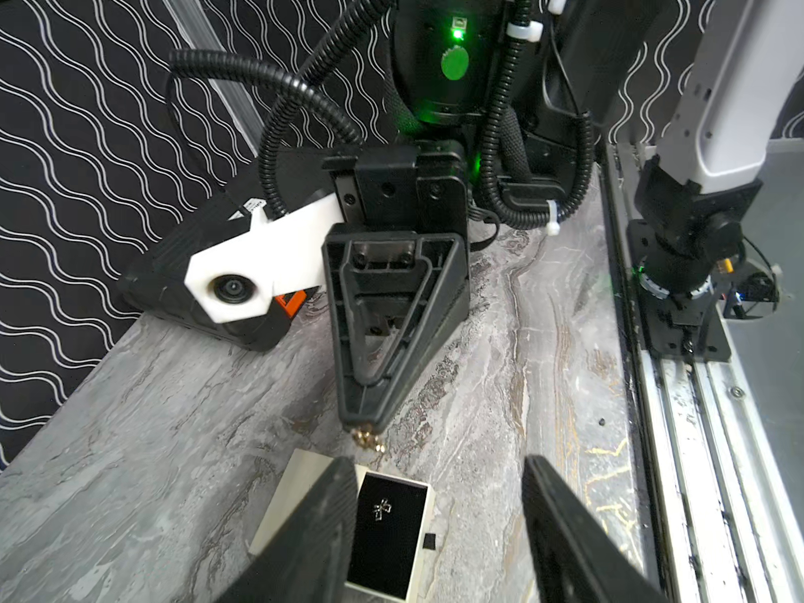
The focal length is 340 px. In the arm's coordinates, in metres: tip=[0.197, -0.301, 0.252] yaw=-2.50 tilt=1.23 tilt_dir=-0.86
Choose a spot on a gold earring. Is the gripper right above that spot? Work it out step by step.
Gold earring: at (368, 438)
Where the gripper would land: (497, 573)
Offset right in the image ≈ -0.027 m
Offset up in the image ≈ 0.014 m
Image right, in the arm's axes = (cos(yaw), sin(yaw)) = (cos(-2.50), sin(-2.50)) = (-0.801, -0.598)
Image up, in the arm's axes = (-sin(yaw), cos(yaw)) = (0.598, -0.801)
Move = offset right * image right + offset up * image up = -0.027 * (-0.801, -0.598) + 0.014 * (0.598, -0.801) = (0.030, 0.005) m
Target = tip + move = (0.197, -0.301) + (0.030, 0.005) = (0.227, -0.296) m
Distance to move = sqrt(0.030^2 + 0.005^2) = 0.030 m
Lined up (within 0.02 m)? 0.030 >= 0.02, so no
